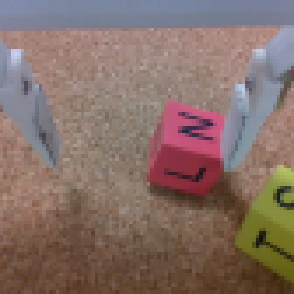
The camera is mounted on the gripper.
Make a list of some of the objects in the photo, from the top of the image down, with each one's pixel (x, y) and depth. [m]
1. red letter block: [187, 141], 0.181 m
2. yellow letter block: [267, 229], 0.165 m

